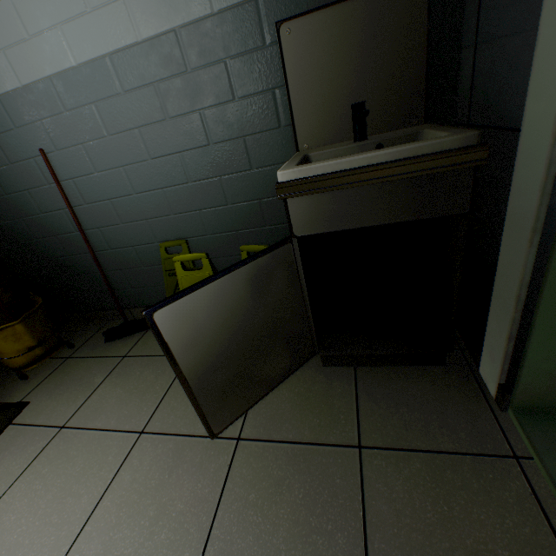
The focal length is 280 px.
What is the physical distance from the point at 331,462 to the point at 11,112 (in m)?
2.50

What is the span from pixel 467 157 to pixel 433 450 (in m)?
0.98

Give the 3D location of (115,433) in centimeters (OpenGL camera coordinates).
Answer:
(-79, -76, -135)

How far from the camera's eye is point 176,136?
153 cm

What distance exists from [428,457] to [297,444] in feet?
1.56

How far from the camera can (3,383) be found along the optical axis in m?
1.91

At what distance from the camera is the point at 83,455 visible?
4.21 ft

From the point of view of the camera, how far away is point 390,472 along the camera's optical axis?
97 cm

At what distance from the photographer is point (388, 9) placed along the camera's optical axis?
1.11m

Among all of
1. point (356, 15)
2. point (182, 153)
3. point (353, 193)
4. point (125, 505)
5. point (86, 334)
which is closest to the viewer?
point (353, 193)

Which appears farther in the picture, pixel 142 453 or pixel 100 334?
pixel 100 334

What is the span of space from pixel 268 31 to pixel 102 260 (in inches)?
71.1

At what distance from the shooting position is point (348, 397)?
1252mm

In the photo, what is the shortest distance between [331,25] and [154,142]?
105 cm

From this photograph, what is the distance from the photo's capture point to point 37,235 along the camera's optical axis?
2.08 metres

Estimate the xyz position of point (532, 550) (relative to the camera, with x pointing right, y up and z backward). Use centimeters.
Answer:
(68, -73, -74)

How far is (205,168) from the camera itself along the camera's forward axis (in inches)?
62.5

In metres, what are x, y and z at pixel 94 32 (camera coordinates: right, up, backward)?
(-0.90, 1.20, -1.36)

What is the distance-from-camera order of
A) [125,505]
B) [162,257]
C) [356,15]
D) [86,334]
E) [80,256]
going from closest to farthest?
[125,505], [356,15], [162,257], [80,256], [86,334]

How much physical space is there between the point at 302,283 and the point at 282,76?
3.21 feet

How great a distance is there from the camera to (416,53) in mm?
1156

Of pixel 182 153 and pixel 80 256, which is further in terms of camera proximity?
pixel 80 256

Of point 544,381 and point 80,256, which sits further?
point 80,256
